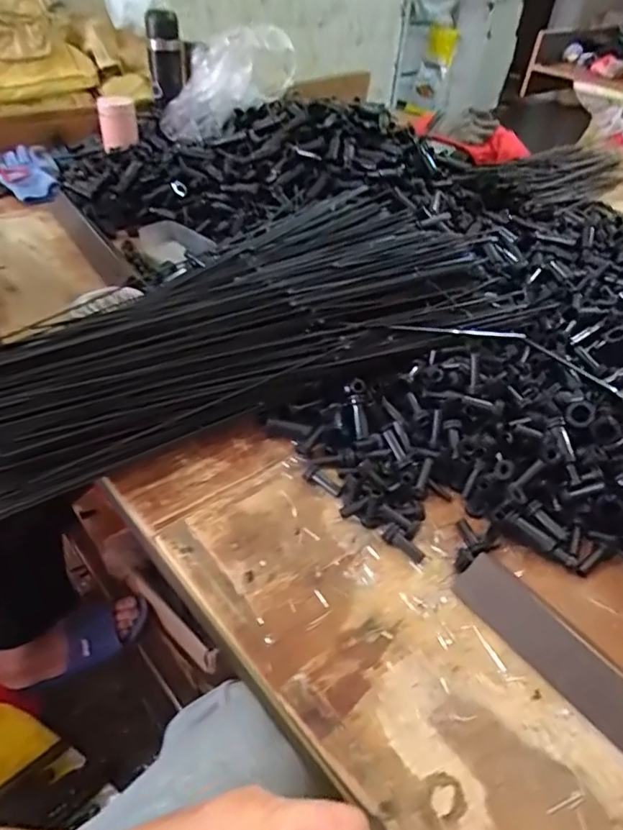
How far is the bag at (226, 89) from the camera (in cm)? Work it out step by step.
Edge pixels: (160, 122), (291, 41)
Real span ≈ 29.1 cm
Span in the image = √((291 − 160)² + (122 − 41)²) = 154 px
Focal length ≈ 550 px
Depth = focal length × real span / span in the image = 550 × 29.1 / 154 = 103.9 cm
